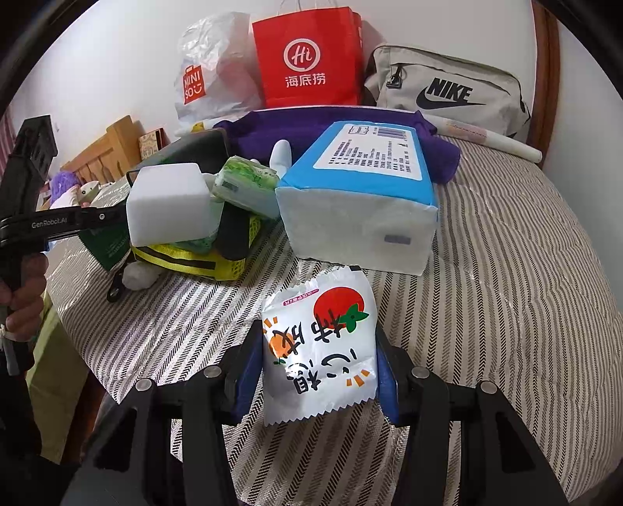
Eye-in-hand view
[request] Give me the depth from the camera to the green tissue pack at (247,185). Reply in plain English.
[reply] I'd say 15.3 cm.
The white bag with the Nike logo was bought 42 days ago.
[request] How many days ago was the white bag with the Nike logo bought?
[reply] It was bought 42 days ago.
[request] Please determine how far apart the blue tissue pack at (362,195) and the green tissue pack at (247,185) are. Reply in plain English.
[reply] 8.2 cm
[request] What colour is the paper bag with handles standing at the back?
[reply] Bright red
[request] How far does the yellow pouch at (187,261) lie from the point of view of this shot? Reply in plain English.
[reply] The yellow pouch at (187,261) sits about 14.3 cm away.
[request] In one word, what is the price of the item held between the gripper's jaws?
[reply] Unknown
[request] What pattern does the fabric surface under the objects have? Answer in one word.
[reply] Striped
